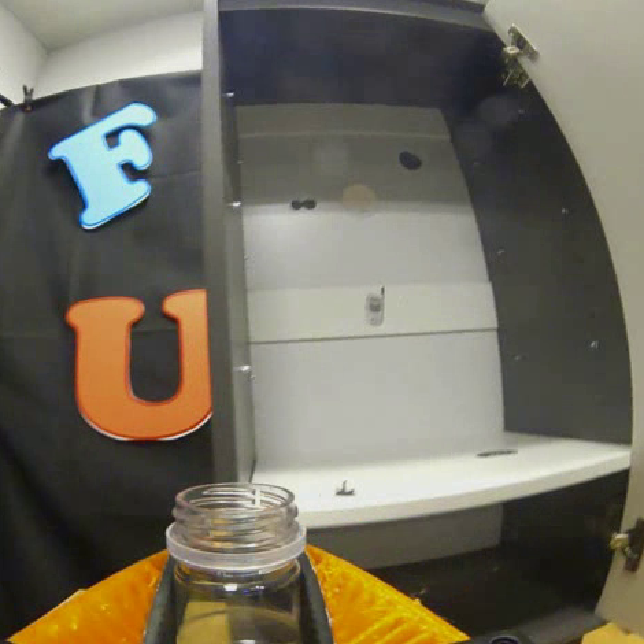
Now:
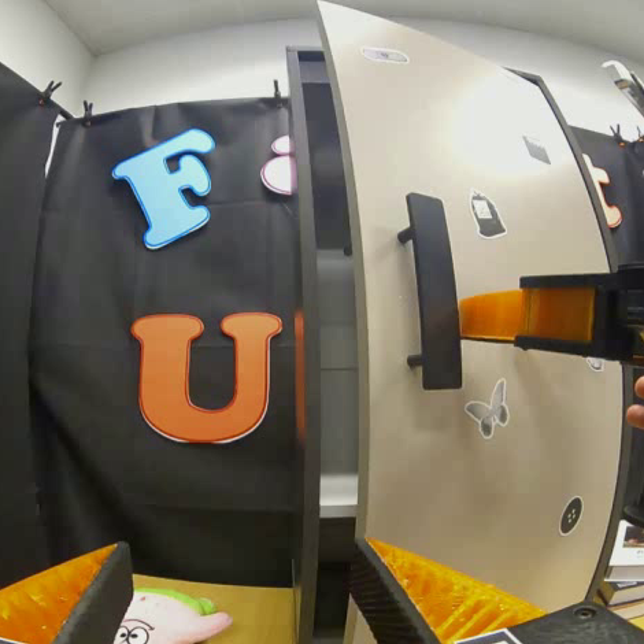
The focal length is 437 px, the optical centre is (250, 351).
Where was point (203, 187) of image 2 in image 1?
[143, 160]
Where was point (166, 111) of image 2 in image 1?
[107, 89]
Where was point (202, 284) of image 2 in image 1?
[141, 263]
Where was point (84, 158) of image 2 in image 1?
[21, 143]
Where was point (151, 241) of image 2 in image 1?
[87, 221]
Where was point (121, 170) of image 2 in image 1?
[58, 150]
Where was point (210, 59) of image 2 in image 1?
[163, 44]
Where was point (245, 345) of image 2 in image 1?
[190, 327]
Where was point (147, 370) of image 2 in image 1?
[84, 360]
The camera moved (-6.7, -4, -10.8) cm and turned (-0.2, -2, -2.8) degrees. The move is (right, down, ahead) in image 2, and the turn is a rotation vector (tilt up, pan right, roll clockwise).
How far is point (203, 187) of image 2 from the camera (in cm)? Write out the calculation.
Match in image 1: (143, 160)
Lens distortion: too large to triangulate
Depth by eye: about 94.8 cm
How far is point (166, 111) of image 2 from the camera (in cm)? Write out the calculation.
Match in image 1: (107, 89)
Lens distortion: too large to triangulate
Depth by eye: about 101.0 cm
